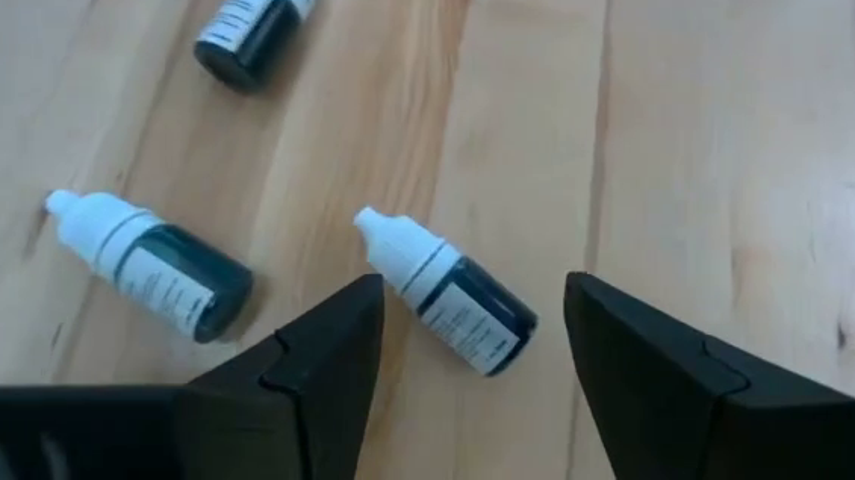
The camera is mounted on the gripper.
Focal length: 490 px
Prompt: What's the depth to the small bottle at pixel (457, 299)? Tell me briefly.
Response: 10.8 centimeters from the camera.

